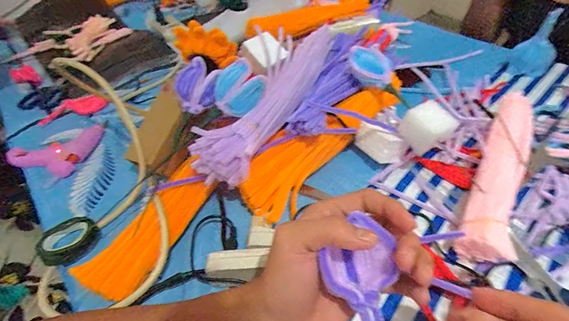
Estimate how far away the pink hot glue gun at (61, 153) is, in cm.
50.1
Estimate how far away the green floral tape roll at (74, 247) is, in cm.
36.8
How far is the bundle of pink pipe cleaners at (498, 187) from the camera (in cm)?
40.2
